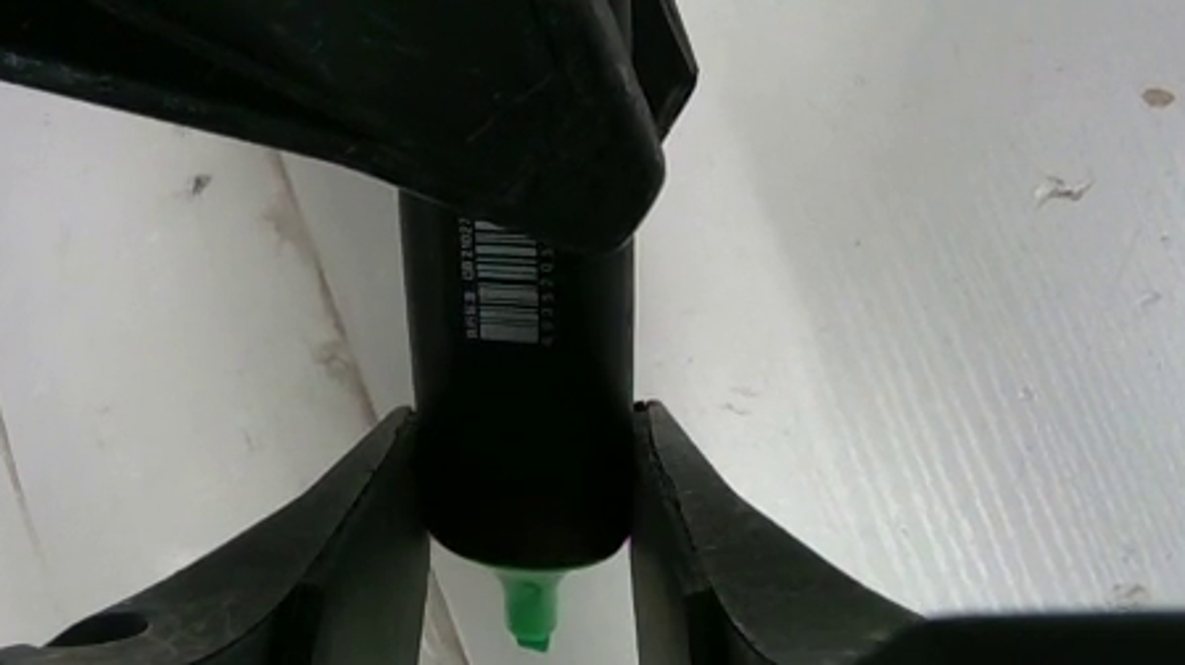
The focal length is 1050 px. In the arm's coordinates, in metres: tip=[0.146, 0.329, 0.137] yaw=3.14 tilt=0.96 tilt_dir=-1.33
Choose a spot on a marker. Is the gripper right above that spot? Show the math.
Marker: pixel (521, 323)
Spot straight below the gripper: (533, 427)
Error right in the image ≈ 0.009 m
Error up in the image ≈ 0.015 m
Image right, in the arm's axes = (cos(yaw), sin(yaw)) = (cos(3.14), sin(3.14)) = (-1.000, 0.002)
Image up, in the arm's axes = (-sin(yaw), cos(yaw)) = (-0.002, -1.000)
Move = error right * image right + error up * image up = 0.009 * (-1.000, 0.002) + 0.015 * (-0.002, -1.000) = (-0.009, -0.015) m
New position = tip + move = (0.146, 0.329) + (-0.009, -0.015) = (0.137, 0.314) m
Distance to move = sqrt((-0.009)^2 + (-0.015)^2) = 0.017 m
Lined up (within 0.02 m)? 0.017 < 0.02, so yes
